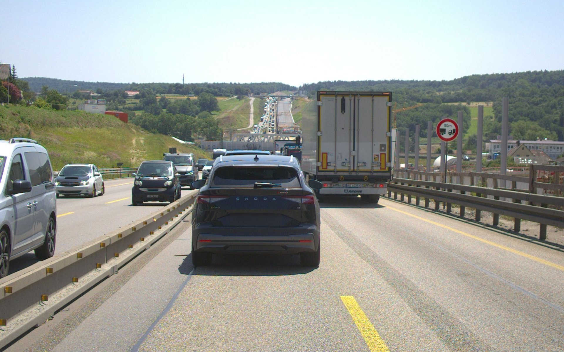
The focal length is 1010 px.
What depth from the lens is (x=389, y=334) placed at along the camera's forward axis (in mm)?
8944

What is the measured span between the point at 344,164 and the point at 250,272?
20937 mm

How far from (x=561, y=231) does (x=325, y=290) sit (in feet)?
37.5

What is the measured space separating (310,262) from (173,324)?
4.73 metres

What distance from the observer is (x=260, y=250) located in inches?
522

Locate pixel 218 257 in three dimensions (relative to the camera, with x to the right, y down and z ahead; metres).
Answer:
(-0.86, 1.18, 14.05)

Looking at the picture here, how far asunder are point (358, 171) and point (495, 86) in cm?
560

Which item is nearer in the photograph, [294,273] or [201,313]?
[201,313]

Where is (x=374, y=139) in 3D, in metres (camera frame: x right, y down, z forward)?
(3.22, -1.13, 34.53)

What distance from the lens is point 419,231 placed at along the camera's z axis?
868 inches

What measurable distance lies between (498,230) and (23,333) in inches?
634

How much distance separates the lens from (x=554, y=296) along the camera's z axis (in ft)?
37.9

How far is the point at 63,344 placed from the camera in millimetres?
8268

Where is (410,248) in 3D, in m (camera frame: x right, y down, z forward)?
(2.33, 1.35, 17.97)

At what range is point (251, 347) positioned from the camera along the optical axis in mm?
8314

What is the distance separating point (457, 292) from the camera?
11.9 m

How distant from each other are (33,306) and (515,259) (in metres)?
9.39

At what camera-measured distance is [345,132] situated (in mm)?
34518

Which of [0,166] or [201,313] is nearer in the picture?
[201,313]

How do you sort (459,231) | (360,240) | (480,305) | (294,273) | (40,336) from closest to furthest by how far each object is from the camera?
1. (40,336)
2. (480,305)
3. (294,273)
4. (360,240)
5. (459,231)

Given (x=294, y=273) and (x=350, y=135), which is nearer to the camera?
(x=294, y=273)

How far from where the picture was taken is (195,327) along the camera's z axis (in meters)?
9.16

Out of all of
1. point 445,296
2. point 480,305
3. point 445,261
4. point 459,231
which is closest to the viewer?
point 480,305
